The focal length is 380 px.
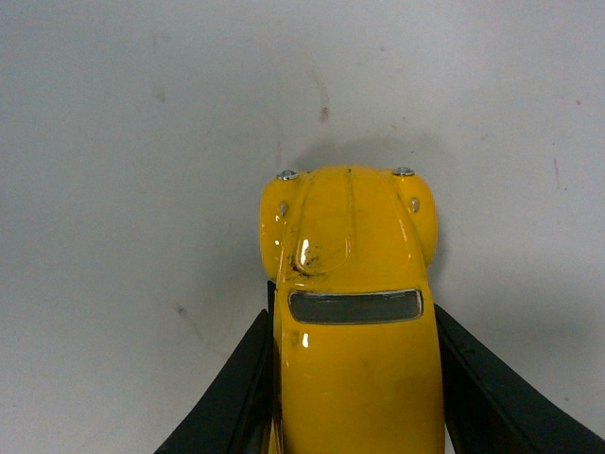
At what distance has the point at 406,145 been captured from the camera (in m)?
0.126

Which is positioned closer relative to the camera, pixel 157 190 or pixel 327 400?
pixel 327 400

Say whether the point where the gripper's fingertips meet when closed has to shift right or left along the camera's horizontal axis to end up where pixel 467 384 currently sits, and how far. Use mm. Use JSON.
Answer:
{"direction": "right", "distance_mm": 25}

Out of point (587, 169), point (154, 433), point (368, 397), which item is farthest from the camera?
point (587, 169)

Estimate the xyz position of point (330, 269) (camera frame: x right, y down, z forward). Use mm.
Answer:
(6, 8, 84)

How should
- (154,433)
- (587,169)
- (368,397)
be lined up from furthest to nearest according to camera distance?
(587,169) > (154,433) > (368,397)

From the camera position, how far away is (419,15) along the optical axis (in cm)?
13.3

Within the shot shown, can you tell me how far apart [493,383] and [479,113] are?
0.095 m

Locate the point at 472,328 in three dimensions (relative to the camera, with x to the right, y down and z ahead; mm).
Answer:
(54, 31, 119)

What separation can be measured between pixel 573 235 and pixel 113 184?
0.151 meters

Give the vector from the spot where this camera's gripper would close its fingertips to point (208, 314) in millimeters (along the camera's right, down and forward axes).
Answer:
(-36, 2, 11)

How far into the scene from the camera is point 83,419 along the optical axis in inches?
4.23

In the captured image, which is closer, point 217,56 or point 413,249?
point 413,249

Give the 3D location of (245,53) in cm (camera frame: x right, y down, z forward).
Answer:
(-1.9, -5.9, 12.5)

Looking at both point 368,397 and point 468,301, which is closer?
point 368,397

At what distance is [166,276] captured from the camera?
0.113m

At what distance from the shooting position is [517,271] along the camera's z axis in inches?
4.83

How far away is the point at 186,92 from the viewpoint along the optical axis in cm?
12.2

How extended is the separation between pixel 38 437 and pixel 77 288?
43 millimetres

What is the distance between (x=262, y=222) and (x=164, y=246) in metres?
0.038

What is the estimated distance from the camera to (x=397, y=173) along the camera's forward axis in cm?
9.7

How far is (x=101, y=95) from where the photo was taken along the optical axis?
0.121m

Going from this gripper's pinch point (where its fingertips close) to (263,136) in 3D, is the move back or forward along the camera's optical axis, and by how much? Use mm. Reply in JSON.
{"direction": "forward", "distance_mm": 21}

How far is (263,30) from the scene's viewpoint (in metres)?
0.127

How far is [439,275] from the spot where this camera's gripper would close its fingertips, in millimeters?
42

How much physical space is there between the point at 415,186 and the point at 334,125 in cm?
4.1
